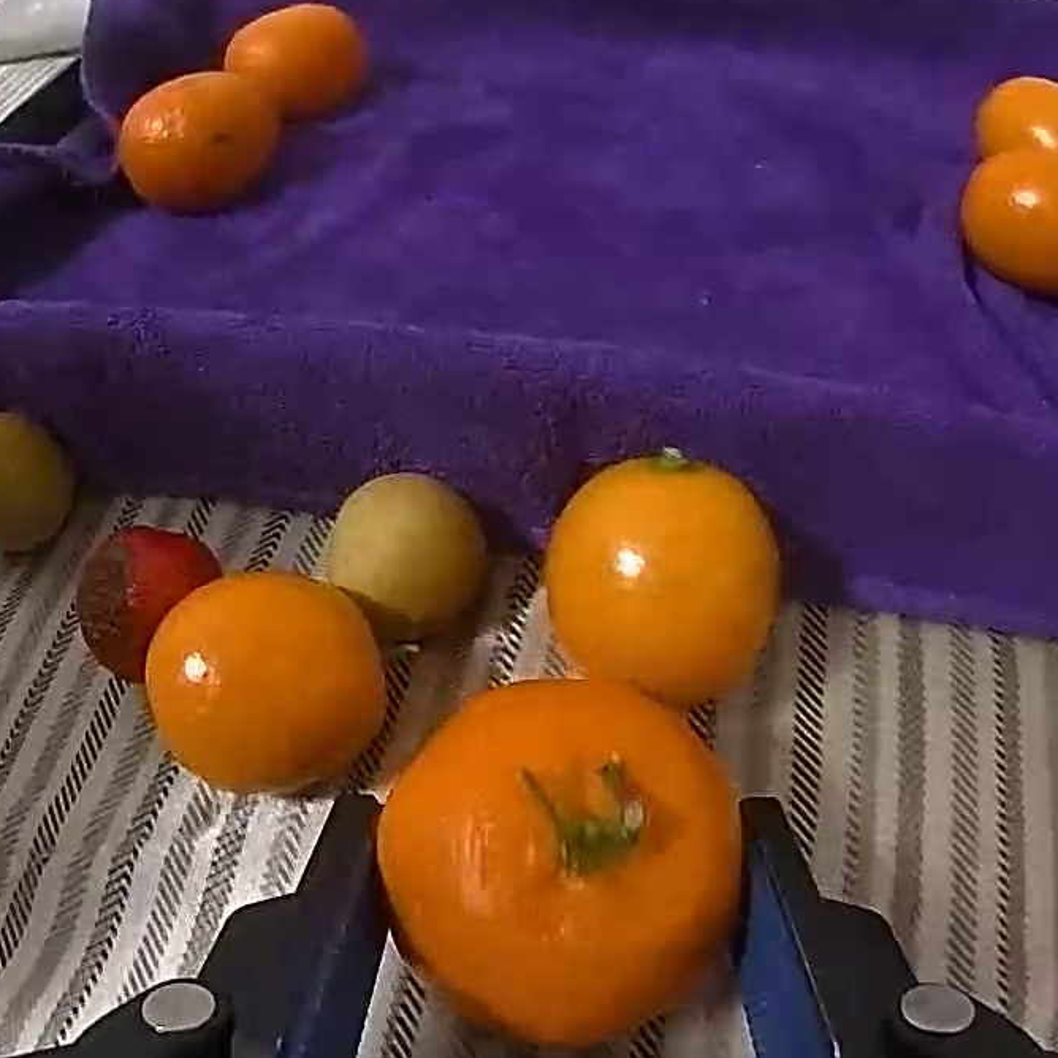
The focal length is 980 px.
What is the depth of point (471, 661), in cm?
15.0
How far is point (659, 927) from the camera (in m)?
0.093
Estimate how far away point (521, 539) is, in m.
0.157
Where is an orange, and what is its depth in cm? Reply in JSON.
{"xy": [559, 837], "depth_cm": 9.4}
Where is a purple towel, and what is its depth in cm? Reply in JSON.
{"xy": [631, 194], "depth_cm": 21.8}
